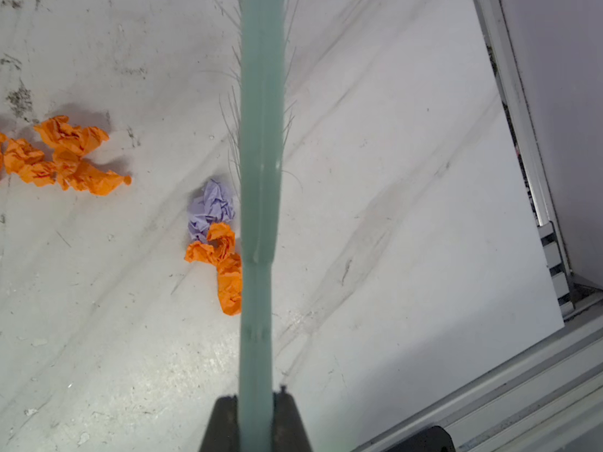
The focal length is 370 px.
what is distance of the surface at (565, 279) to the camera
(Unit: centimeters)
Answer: 39.1 cm
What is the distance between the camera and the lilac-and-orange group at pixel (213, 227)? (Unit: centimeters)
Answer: 24.4 cm
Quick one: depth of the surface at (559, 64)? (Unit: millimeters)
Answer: 348 mm
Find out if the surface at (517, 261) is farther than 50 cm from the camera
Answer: no
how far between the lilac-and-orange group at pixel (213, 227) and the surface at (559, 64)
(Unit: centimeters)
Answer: 33.0 cm
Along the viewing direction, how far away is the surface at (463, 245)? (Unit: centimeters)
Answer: 33.1 cm
